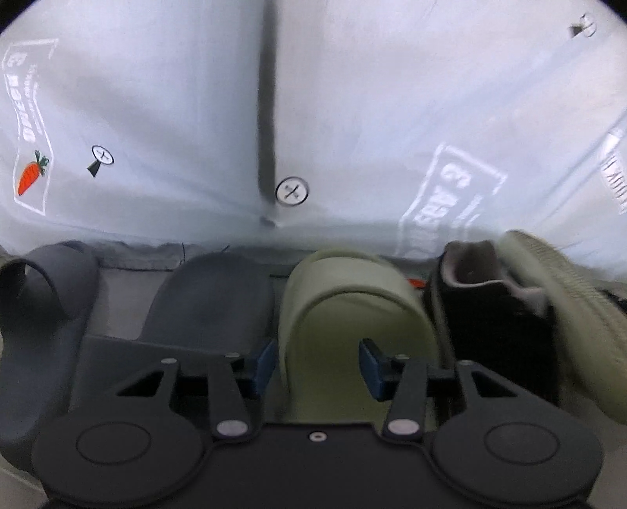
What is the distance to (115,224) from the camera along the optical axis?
26.3 cm

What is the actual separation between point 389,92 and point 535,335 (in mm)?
203

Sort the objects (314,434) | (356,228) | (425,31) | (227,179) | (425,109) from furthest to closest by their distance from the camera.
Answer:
(356,228), (227,179), (425,109), (425,31), (314,434)

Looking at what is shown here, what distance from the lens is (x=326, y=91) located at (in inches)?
7.93

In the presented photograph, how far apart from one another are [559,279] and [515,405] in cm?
14.1

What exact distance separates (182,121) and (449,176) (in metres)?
0.245

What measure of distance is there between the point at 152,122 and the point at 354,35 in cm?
18.2

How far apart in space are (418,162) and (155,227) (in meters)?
0.264

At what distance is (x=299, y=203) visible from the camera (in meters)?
0.267

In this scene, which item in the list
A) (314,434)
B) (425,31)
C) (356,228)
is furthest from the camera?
(356,228)

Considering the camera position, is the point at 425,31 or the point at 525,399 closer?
the point at 525,399

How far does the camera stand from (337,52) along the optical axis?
0.179m

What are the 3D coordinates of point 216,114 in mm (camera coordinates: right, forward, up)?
(-84, 208, 130)

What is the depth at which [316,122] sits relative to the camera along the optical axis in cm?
21.9

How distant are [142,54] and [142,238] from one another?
19.1cm

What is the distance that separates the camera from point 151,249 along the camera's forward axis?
0.283 m

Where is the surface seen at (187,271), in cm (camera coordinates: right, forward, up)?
(-10.4, 21.7, 0.1)

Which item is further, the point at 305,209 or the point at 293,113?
the point at 305,209

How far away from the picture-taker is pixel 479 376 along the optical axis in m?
0.085

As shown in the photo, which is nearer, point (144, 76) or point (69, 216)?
point (144, 76)

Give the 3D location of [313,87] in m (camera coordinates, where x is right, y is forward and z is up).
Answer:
(-0.004, 0.199, 0.145)

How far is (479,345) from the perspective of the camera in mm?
136

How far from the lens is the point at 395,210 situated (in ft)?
0.894
